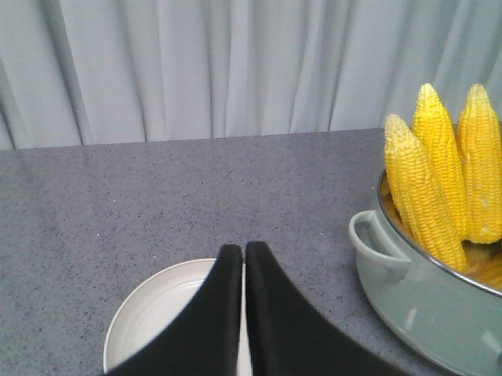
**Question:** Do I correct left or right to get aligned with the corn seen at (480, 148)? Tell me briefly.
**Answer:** Right, no doubt.

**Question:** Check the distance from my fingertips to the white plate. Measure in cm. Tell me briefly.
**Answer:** roughly 35 centimeters

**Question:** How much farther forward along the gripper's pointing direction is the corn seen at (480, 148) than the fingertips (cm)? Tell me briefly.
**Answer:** Still 30 centimeters.

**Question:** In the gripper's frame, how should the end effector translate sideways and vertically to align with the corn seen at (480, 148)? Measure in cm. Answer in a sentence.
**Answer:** Move the gripper 26 centimeters right and 6 centimeters down.

